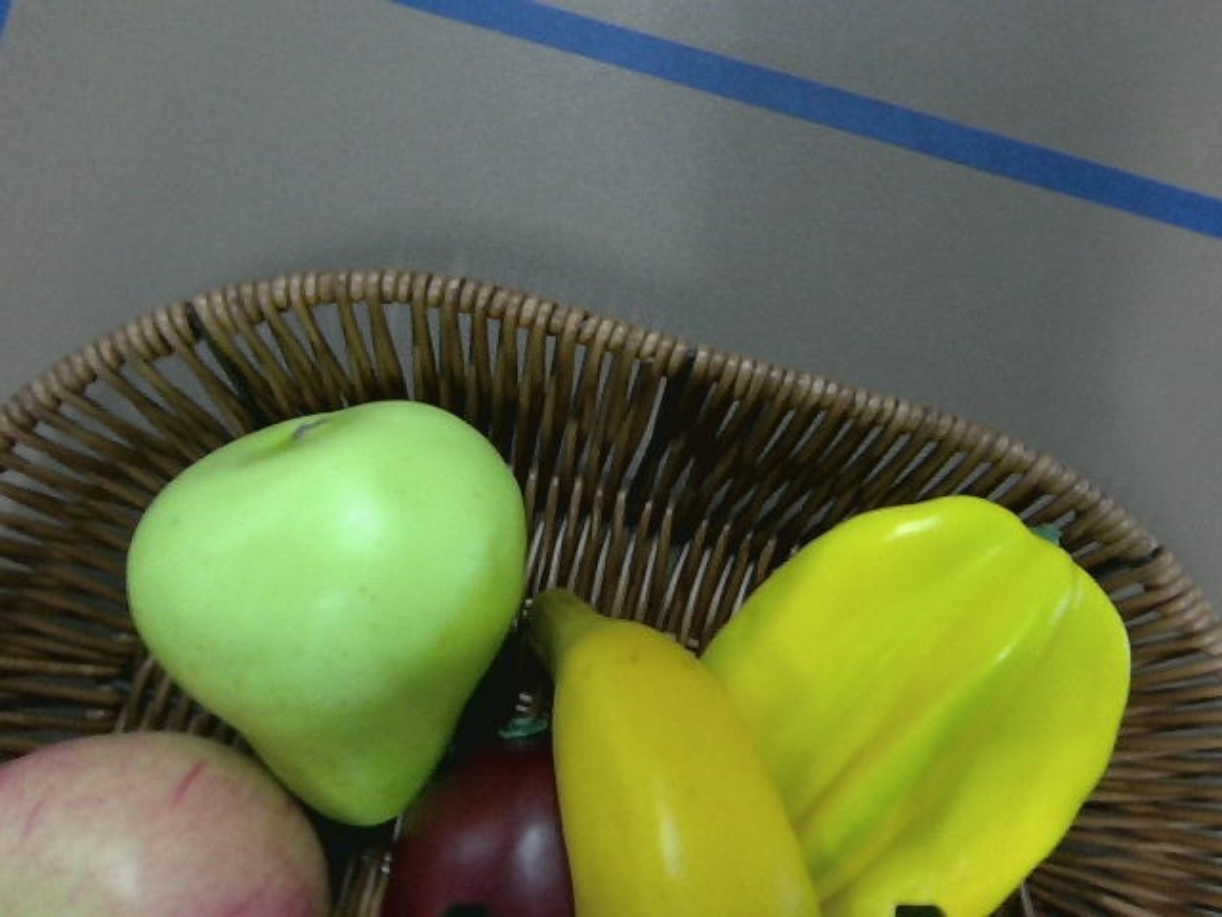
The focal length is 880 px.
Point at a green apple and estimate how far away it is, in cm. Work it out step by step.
Location: (327, 575)
Edge pixels: (219, 718), (482, 438)
Size in the image = √((482 - 219)² + (718 - 438)²) = 384 px
True size ≈ 7.1 cm
Distance = focal length × true size / size in the image = 880 × 7.1 / 384 = 16.3 cm
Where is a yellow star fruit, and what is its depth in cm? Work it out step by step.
Location: (936, 690)
Edge pixels: (853, 518), (1026, 877)
Size in the image = √((1026 - 853)² + (877 - 518)²) = 399 px
True size ≈ 7.2 cm
Distance = focal length × true size / size in the image = 880 × 7.2 / 399 = 15.9 cm
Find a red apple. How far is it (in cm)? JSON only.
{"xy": [134, 841], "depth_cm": 15.0}
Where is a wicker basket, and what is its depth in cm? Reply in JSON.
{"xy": [631, 365], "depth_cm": 18.4}
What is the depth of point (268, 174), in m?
0.223
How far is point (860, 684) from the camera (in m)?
0.161
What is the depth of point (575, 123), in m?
0.226
